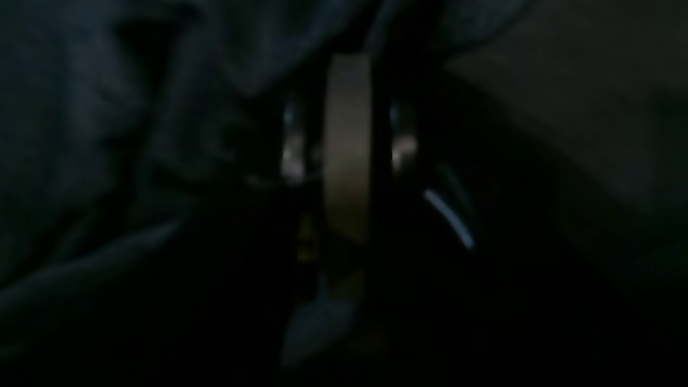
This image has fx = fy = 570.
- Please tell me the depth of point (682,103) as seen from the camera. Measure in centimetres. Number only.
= 10.3
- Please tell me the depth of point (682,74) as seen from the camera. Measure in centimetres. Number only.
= 10.2
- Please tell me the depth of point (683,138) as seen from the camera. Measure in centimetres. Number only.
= 10.4
